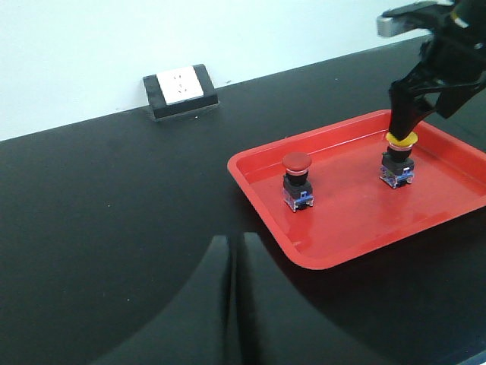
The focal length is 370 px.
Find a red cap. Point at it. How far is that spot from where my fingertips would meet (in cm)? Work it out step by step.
Where the fingertips would meet: pixel (236, 259), depth ≈ 12.0 cm
Red cap: pixel (296, 163), depth ≈ 48.0 cm
Forward = object depth − fingertip depth = 48.0 − 12.0 = 36.0 cm
Right of the fingertips ≈ 7.8 cm
Down from the fingertips ≈ -3.4 cm
Total distance = √(forward² + right² + down²) = √(36.0² + 7.8² + (-3.4)²) = 37.0 cm
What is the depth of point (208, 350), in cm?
6.1
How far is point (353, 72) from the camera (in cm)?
90.6
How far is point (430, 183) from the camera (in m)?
0.532
